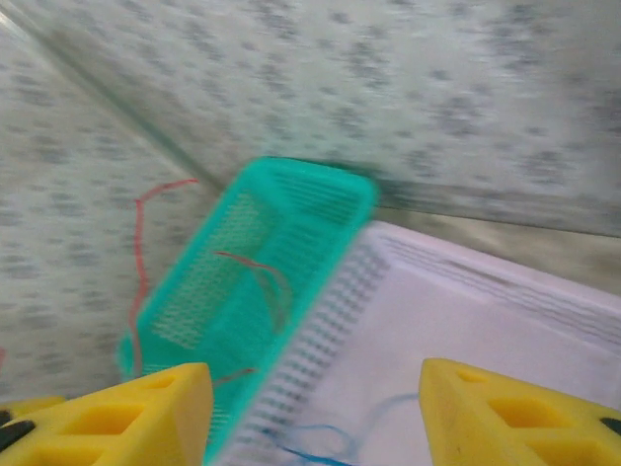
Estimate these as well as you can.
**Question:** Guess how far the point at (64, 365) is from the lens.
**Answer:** Maybe 65.2 centimeters.

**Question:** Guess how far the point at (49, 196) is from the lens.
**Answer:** Maybe 60.1 centimeters.

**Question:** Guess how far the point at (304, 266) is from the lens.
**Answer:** Maybe 55.6 centimeters.

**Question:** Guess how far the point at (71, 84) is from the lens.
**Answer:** Maybe 59.5 centimeters.

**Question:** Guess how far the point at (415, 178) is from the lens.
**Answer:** Maybe 43.3 centimeters.

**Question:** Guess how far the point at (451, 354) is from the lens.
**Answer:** Maybe 37.9 centimeters.

